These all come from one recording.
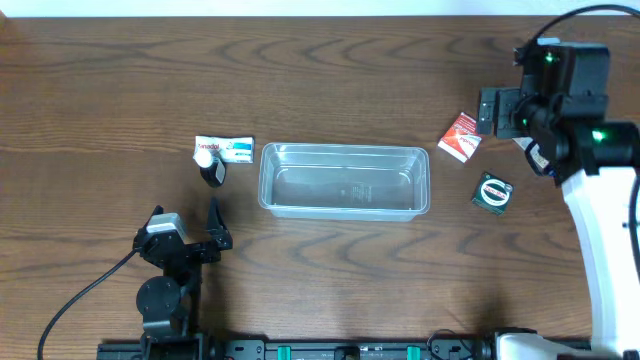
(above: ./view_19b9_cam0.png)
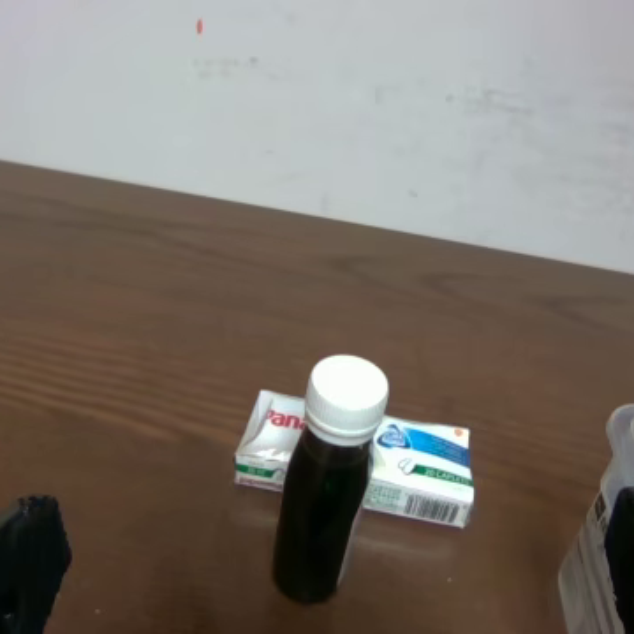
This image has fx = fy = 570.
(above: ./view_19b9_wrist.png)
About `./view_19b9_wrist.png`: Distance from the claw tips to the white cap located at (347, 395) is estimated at 111 millimetres.
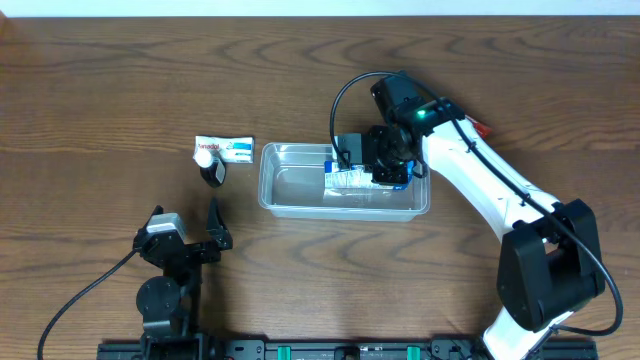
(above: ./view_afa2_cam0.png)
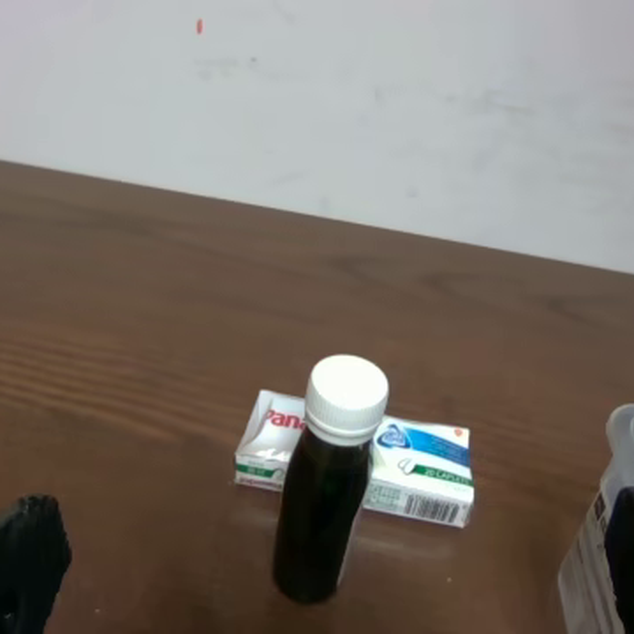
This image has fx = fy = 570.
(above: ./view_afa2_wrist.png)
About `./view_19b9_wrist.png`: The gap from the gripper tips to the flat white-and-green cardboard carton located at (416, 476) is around 199 millimetres.
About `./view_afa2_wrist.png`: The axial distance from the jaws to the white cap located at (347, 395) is 102 millimetres.
